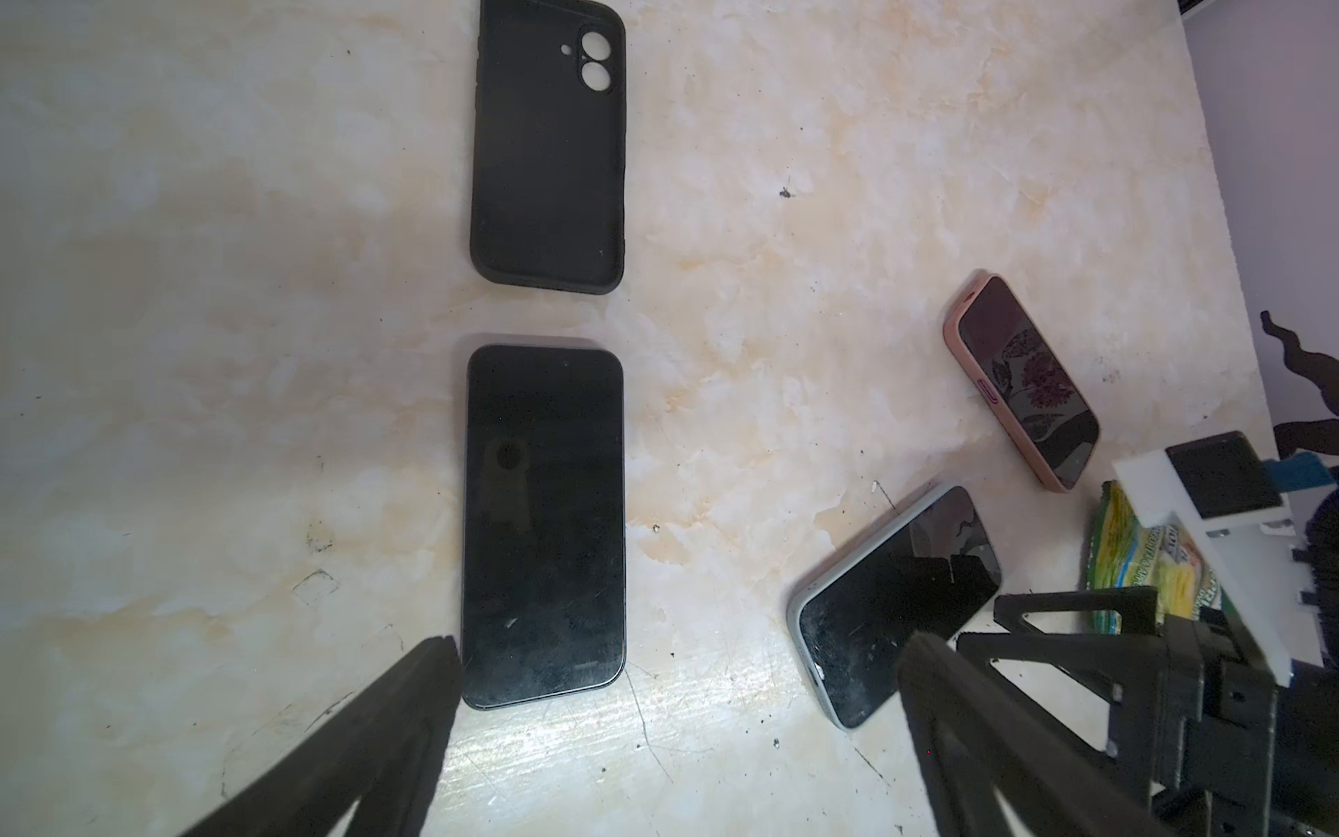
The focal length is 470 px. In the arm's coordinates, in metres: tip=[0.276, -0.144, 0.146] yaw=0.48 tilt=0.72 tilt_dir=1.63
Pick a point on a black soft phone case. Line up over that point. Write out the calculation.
Black soft phone case: pixel (546, 207)
Going straight down, the gripper lands at: (576, 570)
Offset right in the picture: about -0.021 m
Offset up in the picture: about 0.165 m
Picture right, in the arm's axes = (cos(yaw), sin(yaw)) = (cos(0.48), sin(0.48)) = (0.887, 0.462)
Picture up, in the arm's axes = (-sin(yaw), cos(yaw)) = (-0.462, 0.887)
Move = offset right * picture right + offset up * picture up = -0.021 * (0.887, 0.462) + 0.165 * (-0.462, 0.887) = (-0.095, 0.137) m
New position = tip + move = (0.276, -0.144) + (-0.095, 0.137) = (0.181, -0.007) m
Length of the move = sqrt((-0.095)^2 + 0.137^2) = 0.167 m
Lined up to begin with (within 0.02 m)? 0.167 >= 0.02, so no
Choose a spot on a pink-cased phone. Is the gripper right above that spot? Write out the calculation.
Pink-cased phone: pixel (1057, 393)
Going straight down, the gripper lands at: (576, 570)
Offset right in the picture: about 0.349 m
Offset up in the picture: about 0.097 m
Picture right, in the arm's axes = (cos(yaw), sin(yaw)) = (cos(0.48), sin(0.48)) = (0.887, 0.462)
Picture up, in the arm's axes = (-sin(yaw), cos(yaw)) = (-0.462, 0.887)
Move = offset right * picture right + offset up * picture up = 0.349 * (0.887, 0.462) + 0.097 * (-0.462, 0.887) = (0.265, 0.247) m
New position = tip + move = (0.276, -0.144) + (0.265, 0.247) = (0.541, 0.103) m
Length of the move = sqrt(0.265^2 + 0.247^2) = 0.362 m
Lined up (within 0.02 m)? 0.362 >= 0.02, so no
